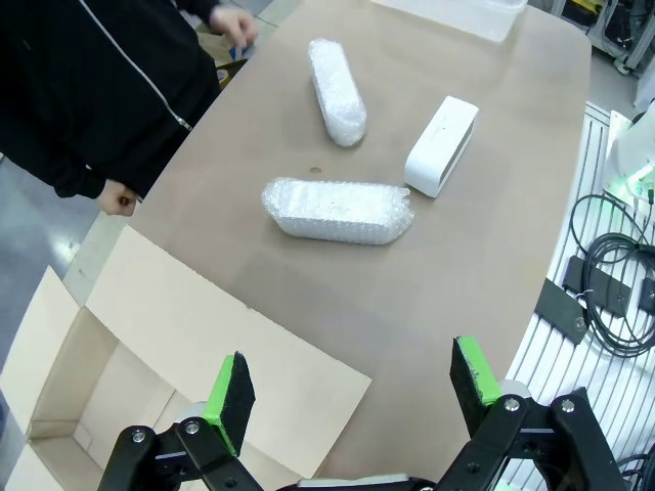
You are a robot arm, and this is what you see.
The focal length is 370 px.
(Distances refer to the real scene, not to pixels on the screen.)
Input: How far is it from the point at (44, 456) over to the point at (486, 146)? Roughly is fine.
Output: ~802 mm
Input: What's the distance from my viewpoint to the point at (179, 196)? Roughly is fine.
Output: ~553 mm
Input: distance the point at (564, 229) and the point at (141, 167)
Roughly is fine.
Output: ~818 mm
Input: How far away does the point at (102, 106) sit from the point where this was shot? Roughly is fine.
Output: ~501 mm
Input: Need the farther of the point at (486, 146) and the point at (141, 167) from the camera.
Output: the point at (141, 167)
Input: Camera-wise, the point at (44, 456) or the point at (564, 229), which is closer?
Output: the point at (44, 456)
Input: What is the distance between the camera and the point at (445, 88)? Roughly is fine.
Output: ~545 mm
